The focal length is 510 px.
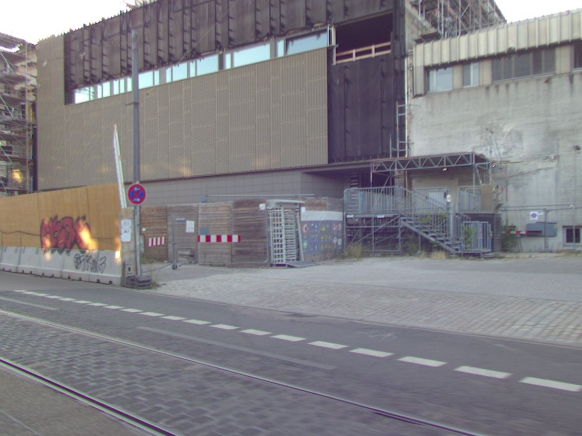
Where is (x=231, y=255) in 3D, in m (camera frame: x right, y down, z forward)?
(-2.23, 1.38, 19.45)

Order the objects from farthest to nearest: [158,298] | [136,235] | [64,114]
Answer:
[64,114] → [136,235] → [158,298]

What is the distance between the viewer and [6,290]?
1436 cm

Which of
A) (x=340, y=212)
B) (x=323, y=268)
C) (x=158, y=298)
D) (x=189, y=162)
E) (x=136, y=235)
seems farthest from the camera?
(x=189, y=162)

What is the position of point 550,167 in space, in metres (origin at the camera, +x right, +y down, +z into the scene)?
(13.14, -2.49, 25.71)

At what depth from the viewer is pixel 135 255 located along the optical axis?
15430mm

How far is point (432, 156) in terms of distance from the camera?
2453cm

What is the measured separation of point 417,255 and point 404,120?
38.2ft

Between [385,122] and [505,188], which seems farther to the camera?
[385,122]

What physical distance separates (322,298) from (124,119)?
3593cm

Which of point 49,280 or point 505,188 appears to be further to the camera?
point 505,188

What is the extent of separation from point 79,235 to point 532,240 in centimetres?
2136

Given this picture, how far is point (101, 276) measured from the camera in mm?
15970

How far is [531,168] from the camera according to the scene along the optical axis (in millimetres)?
26200

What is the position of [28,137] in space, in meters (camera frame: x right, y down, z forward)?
(-26.32, -7.79, 52.31)

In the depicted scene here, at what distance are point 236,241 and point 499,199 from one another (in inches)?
458

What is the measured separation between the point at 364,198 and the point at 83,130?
31205 millimetres

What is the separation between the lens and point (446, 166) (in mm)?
27792

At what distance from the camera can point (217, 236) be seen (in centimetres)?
1888

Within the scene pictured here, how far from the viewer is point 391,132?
30261mm

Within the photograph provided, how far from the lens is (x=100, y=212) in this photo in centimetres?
1598

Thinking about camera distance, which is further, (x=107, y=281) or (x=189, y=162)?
(x=189, y=162)

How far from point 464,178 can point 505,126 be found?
3.32m
